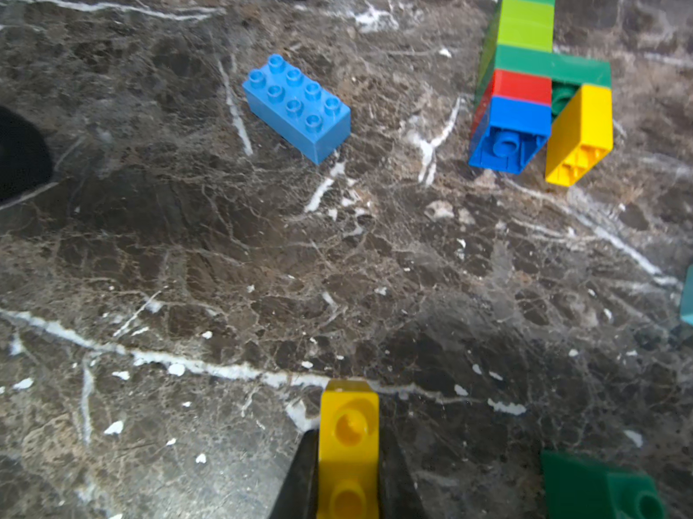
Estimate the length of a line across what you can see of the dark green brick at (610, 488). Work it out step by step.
Actual size ≈ 4.1 cm
Edges: (544, 488), (656, 488)
Apparent size = 656 - 544 = 112 px
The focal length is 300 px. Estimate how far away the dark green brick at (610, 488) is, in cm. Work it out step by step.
Distance = focal length × actual size / apparent size = 300 × 4.1 / 112 = 11.0 cm
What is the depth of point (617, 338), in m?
0.15
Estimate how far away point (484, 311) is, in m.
0.16
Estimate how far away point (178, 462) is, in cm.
13.8
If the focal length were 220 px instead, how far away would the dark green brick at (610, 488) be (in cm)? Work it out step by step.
Distance = focal length × actual size / apparent size = 220 × 4.1 / 112 = 8.1 cm
